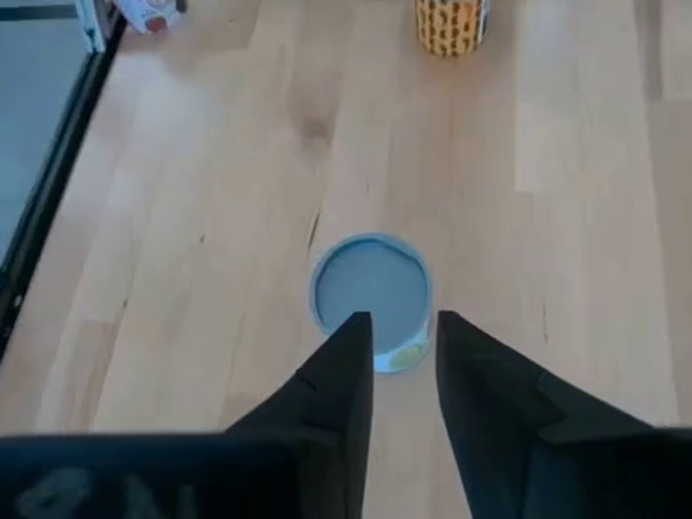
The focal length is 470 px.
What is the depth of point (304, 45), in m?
0.422
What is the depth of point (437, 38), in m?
0.377
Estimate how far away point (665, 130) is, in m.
0.336
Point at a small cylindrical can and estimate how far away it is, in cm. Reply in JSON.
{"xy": [453, 20], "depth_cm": 36.0}
